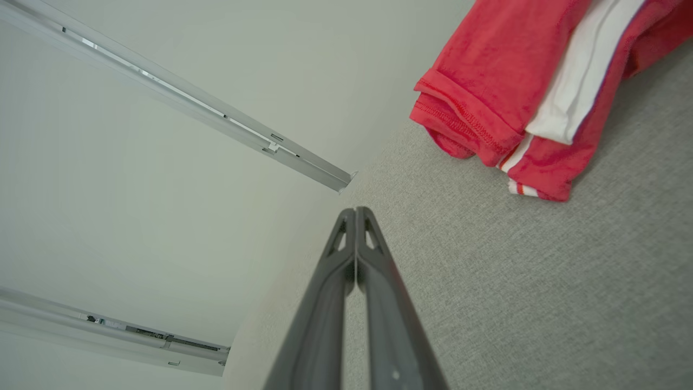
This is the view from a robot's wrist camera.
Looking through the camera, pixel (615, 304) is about 12 centimetres away.
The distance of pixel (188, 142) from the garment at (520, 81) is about 80 centimetres.
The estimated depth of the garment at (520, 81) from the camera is 17 centimetres.
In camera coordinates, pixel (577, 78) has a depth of 14 centimetres.
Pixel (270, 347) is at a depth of 42 centimetres.
